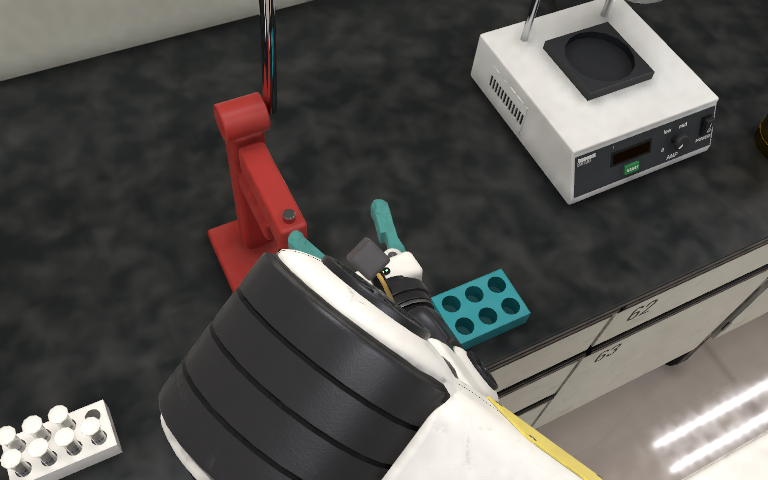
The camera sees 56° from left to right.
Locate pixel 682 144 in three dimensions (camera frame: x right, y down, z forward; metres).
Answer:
(0.457, -0.146, 1.117)

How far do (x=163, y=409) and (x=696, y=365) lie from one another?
192.9 centimetres

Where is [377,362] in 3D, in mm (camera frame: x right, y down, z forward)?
(-2, 40, 240)

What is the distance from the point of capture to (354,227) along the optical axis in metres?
1.067

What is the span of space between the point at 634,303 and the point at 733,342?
3.403ft

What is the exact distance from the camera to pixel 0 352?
3.022ft

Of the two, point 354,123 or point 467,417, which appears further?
point 354,123

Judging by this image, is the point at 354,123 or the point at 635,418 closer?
the point at 354,123

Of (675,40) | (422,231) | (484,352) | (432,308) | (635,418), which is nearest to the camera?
(432,308)

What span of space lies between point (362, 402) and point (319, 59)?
3.538 ft

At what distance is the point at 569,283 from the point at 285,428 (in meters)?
0.859

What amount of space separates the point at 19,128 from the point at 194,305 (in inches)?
16.69

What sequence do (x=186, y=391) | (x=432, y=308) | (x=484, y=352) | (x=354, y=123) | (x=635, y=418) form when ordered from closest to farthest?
(x=186, y=391), (x=432, y=308), (x=484, y=352), (x=354, y=123), (x=635, y=418)

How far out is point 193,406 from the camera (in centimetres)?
24.8

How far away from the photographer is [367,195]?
1101 millimetres

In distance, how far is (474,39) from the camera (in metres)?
1.310

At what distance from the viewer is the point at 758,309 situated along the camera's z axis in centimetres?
175.7

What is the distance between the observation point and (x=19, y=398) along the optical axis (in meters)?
0.891

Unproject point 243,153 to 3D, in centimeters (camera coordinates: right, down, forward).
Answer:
(-15.8, -9.7, 82.1)

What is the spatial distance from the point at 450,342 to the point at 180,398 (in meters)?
0.363

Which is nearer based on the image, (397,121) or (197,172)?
(197,172)

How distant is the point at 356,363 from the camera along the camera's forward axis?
0.782ft

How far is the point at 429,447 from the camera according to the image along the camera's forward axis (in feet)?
0.838
